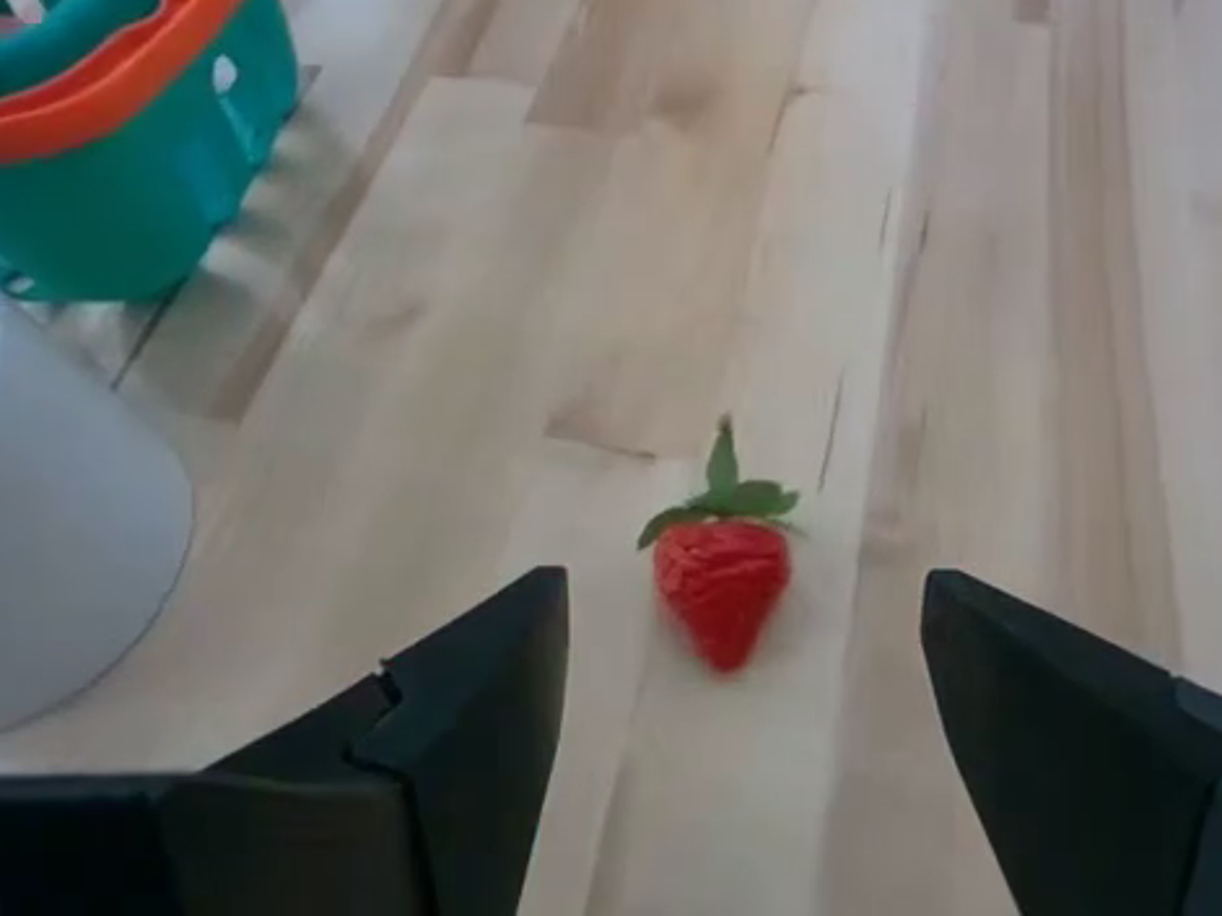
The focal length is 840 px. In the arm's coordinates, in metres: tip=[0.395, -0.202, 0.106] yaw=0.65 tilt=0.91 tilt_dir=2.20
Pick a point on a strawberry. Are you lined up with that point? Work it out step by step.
Strawberry: at (722, 585)
Spot straight below the gripper: (708, 770)
Offset right in the image ≈ 0.003 m
Offset up in the image ≈ 0.035 m
Image right, in the arm's axes = (cos(yaw), sin(yaw)) = (cos(0.65), sin(0.65)) = (0.796, 0.605)
Image up, in the arm's axes = (-sin(yaw), cos(yaw)) = (-0.605, 0.796)
Move = offset right · image right + offset up · image up = 0.003 · (0.796, 0.605) + 0.035 · (-0.605, 0.796) = (-0.019, 0.030) m
New position = tip + move = (0.395, -0.202) + (-0.019, 0.030) = (0.376, -0.172) m
Length of the move = √((-0.019)² + 0.030²) = 0.036 m
Lined up (within 0.02 m)? 0.036 ≥ 0.02, so no
